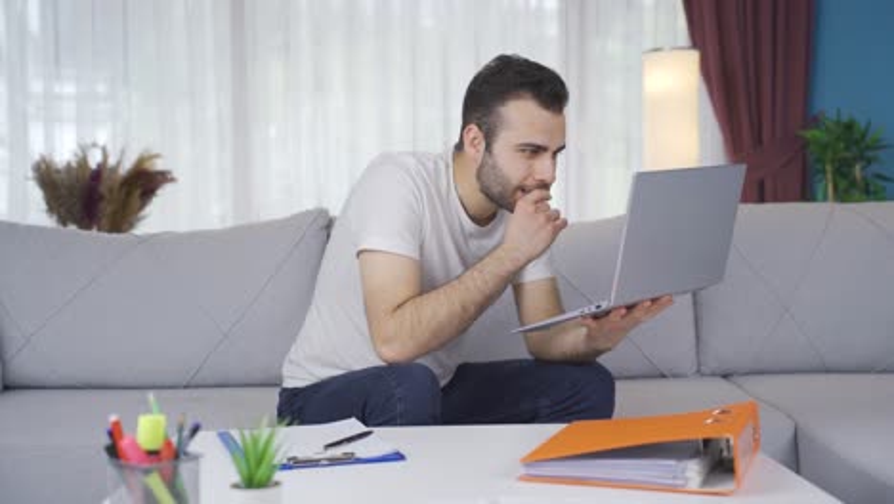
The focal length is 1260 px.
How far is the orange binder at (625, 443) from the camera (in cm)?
161.6
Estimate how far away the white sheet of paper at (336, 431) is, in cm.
180.7
